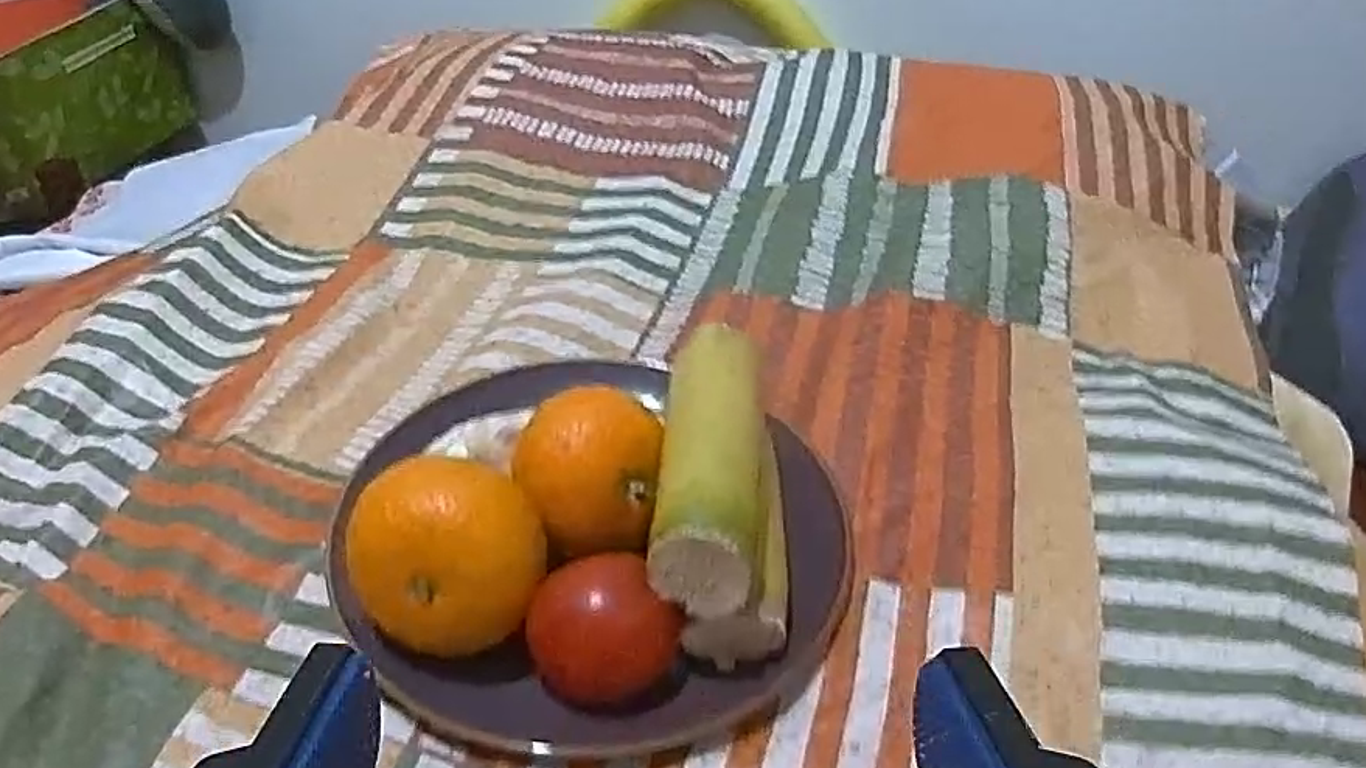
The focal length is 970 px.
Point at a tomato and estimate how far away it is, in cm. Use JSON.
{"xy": [602, 628], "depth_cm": 29.2}
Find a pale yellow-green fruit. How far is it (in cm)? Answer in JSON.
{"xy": [714, 457], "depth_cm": 30.4}
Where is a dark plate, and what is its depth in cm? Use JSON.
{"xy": [815, 527], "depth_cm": 35.7}
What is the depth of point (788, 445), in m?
0.392
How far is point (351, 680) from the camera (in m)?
0.107
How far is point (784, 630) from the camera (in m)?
0.307
